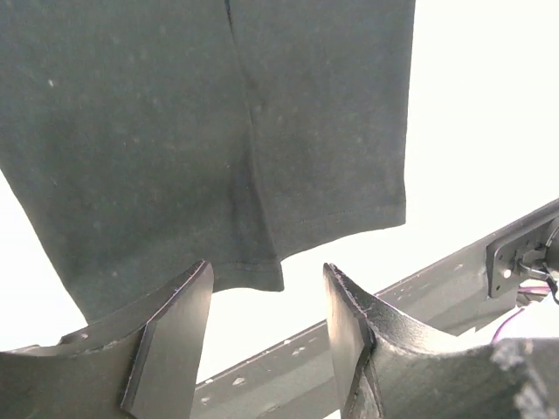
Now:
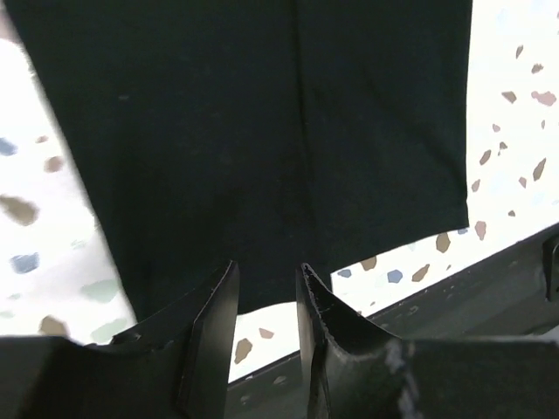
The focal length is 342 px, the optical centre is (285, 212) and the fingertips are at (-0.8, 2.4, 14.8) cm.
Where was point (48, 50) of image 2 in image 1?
out of view
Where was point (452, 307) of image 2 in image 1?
[403, 307]
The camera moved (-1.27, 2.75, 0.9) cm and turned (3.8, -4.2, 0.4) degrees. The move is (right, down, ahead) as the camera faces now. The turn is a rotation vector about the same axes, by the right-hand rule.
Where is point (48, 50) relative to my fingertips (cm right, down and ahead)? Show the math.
Same point in image 1: out of view, so can't triangulate
Estimated depth ≈ 15.0 cm
Right of the camera ≈ -10.6 cm
Down from the camera ≈ -7.2 cm
From the fingertips = (right, down, depth) - fingertips = (-10.6, -7.2, 15.0) - (-0.8, 2.4, 14.8) = (-9.8, -9.6, 0.2) cm
Between the fingers? no
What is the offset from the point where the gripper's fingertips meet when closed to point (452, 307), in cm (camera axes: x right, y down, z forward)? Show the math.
Same point in image 1: (403, 307)
Lens distortion: small
With the camera's turn undone = (403, 307) rotated by (-3.8, 4.2, -0.4) degrees = (436, 334)
Parallax in y = 334 - 307 = 27 px
Pixels from centre = 334 - 212 = 122 px
Depth = (focal length * move down - pixels from centre * move ahead) / parallax = (342 * 2.75 - 122 * 0.9) / 27 = (940.5 - 109.8) / 27 = 830.7 / 27 = 30.8 cm
Right of the camera ≈ 15.2 cm
Down from the camera ≈ 8.7 cm
From the fingertips = (right, down, depth) - fingertips = (15.2, 8.7, 30.8) - (-0.8, 2.4, 14.8) = (16.0, 6.3, 16.0) cm
Between the fingers? no
